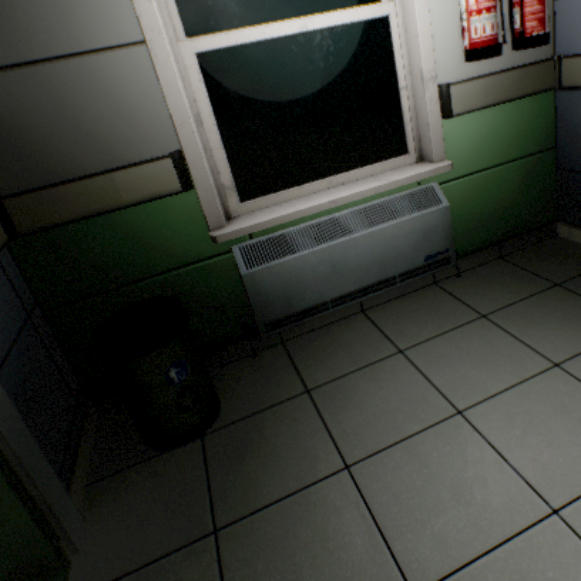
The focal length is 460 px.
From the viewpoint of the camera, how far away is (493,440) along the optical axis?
1661mm

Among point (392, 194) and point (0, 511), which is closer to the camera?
point (0, 511)

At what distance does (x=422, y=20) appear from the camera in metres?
2.12

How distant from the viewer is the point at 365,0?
2.21m

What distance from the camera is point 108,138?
2034mm

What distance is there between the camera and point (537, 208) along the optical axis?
9.11 feet

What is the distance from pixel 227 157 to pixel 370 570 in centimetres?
183

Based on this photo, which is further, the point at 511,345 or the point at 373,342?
the point at 373,342

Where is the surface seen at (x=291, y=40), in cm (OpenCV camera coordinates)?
(1, -123, 216)

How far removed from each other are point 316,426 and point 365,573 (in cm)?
64

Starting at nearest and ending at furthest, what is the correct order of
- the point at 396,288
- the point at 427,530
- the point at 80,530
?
the point at 427,530, the point at 80,530, the point at 396,288

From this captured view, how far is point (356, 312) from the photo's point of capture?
8.81ft

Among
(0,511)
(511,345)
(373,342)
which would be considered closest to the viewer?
(0,511)

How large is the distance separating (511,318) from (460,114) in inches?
44.6

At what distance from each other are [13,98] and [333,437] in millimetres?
1866

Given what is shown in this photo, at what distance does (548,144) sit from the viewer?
261 centimetres

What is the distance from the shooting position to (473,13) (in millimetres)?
2022

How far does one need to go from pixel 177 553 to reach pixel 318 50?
2.21 metres

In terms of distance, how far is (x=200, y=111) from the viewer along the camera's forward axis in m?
2.17

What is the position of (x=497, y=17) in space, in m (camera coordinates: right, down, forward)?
(1.13, -1.48, 2.23)

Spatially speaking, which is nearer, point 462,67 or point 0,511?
point 0,511

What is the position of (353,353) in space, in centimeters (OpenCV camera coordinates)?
(34, 32, 236)

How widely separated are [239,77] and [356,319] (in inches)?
56.3
